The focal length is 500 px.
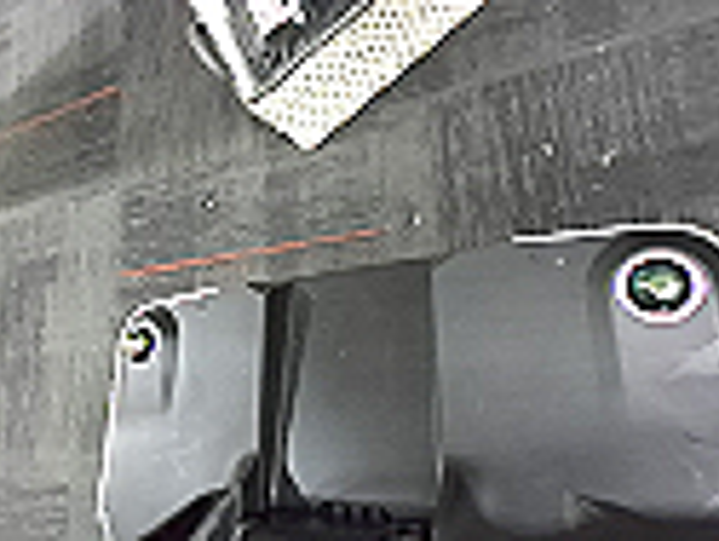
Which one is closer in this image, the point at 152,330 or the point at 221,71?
the point at 152,330

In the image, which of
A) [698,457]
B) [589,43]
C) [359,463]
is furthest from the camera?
[589,43]

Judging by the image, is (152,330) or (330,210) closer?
(152,330)

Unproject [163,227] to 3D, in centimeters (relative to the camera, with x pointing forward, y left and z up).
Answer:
(99.6, 40.0, 8.8)

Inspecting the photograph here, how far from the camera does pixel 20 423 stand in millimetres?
1088

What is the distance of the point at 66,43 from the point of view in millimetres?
1233

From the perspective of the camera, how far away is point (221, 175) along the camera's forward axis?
0.953 m

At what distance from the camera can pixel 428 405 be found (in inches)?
19.03

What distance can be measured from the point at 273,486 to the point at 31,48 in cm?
139.8

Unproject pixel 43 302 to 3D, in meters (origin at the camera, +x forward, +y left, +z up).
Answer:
(1.117, 0.745, -0.074)

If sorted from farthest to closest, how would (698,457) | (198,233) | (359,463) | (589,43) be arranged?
(198,233), (589,43), (359,463), (698,457)

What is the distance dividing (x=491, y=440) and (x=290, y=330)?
24.5cm

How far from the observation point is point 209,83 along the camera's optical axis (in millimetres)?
1002

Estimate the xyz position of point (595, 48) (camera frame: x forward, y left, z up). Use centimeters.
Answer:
(71.5, -31.9, 30.2)

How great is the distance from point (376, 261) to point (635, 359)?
45.3cm

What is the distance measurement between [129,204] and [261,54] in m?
0.497

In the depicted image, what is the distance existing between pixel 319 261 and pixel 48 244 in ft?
2.435

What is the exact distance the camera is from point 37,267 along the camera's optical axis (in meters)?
1.145

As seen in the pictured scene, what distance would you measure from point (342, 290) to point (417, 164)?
0.325 meters

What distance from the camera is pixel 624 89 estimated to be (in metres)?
0.693

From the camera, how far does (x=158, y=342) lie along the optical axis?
592mm

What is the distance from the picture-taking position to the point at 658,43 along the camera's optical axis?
0.684m

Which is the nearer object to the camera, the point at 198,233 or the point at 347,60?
the point at 347,60
